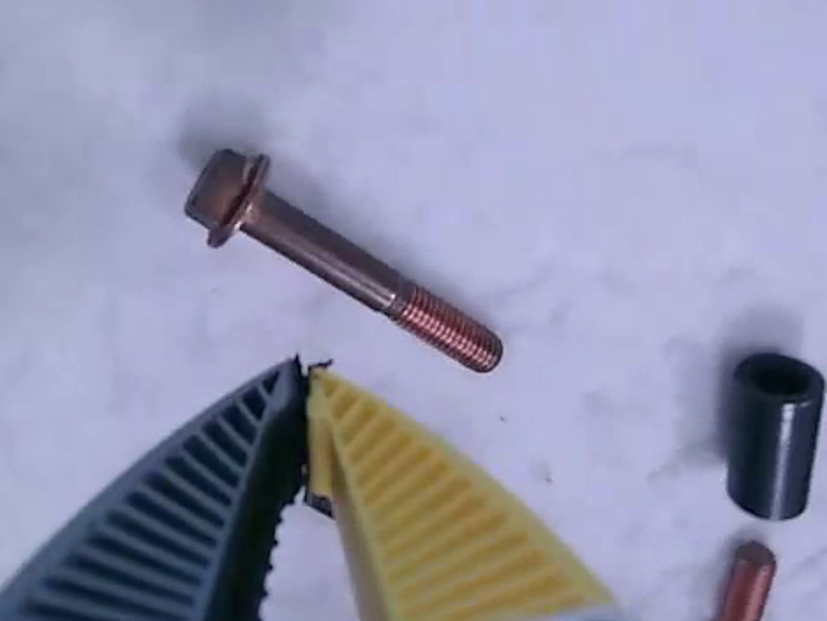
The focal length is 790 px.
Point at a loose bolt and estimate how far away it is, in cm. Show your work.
Location: (334, 260)
Endpoints: (197, 182), (453, 303)
Size in the image = sqrt((453 - 197)^2 + (303 - 182)^2) = 283 px
Actual size ≈ 6.2 cm
Depth = focal length * actual size / size in the image = 790 * 6.2 / 283 = 17.3 cm
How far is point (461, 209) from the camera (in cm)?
16.8
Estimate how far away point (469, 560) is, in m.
0.089
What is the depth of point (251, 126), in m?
0.160
